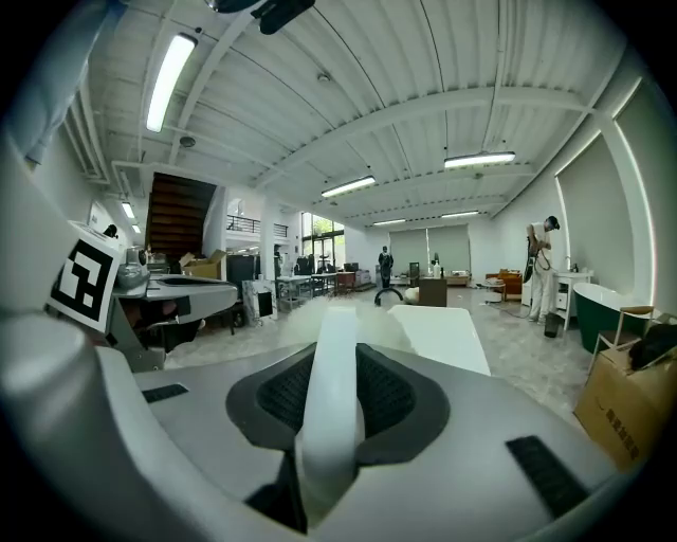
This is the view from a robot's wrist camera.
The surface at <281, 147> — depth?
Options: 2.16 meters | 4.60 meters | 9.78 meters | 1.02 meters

2.16 meters

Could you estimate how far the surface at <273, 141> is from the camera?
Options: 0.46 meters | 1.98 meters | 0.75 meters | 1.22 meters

1.98 meters

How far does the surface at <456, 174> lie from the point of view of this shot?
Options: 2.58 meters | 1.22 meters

2.58 meters

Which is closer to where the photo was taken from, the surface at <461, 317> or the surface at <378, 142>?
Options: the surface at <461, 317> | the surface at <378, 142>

the surface at <461, 317>

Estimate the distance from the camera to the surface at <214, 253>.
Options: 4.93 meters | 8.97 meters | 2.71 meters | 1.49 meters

2.71 meters

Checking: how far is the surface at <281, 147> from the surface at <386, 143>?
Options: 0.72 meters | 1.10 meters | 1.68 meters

1.68 meters

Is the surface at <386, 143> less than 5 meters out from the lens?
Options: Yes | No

Yes

